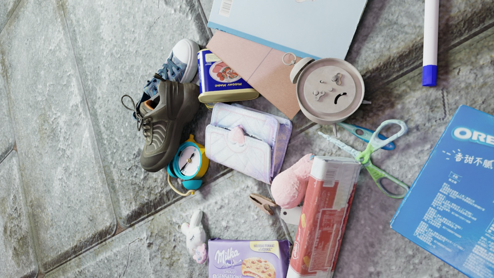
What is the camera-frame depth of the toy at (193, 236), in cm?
75.3
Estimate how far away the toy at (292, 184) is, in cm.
60.5
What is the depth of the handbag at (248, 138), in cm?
68.1
